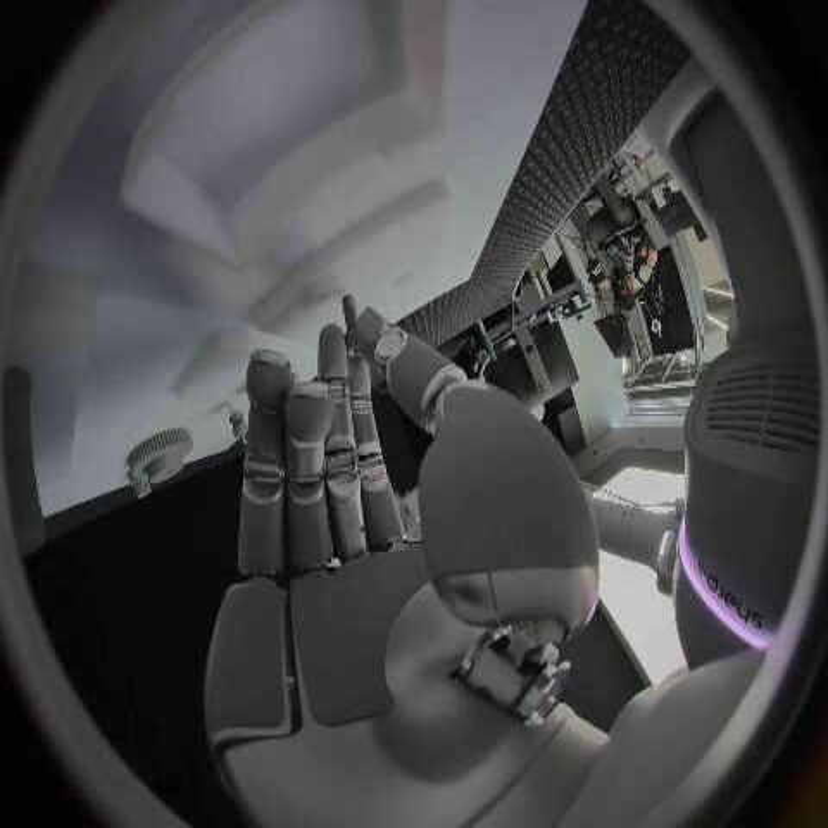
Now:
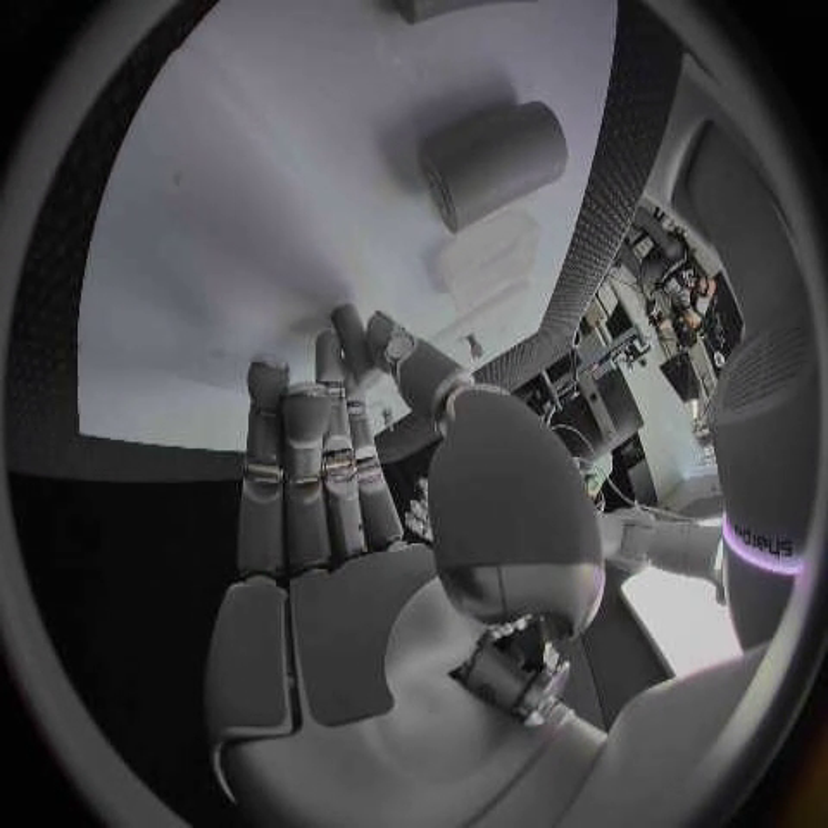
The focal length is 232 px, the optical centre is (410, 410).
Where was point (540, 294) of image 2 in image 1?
[474, 224]
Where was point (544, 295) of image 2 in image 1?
[480, 228]
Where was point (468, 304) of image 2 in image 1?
[308, 239]
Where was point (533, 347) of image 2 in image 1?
[464, 299]
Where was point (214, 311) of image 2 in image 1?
moved
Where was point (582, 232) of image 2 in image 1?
[558, 126]
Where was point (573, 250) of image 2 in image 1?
[537, 159]
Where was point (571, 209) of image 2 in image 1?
[552, 54]
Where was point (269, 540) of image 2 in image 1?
on the gripper
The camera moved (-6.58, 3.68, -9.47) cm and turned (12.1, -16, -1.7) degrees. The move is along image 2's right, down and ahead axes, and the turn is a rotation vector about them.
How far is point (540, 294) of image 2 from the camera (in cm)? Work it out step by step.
In image 1: (474, 224)
Lens distortion: too large to triangulate
Estimated depth: about 23.4 cm
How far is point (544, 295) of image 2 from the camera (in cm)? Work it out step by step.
In image 1: (480, 228)
Lens distortion: too large to triangulate
Estimated depth: about 24.0 cm
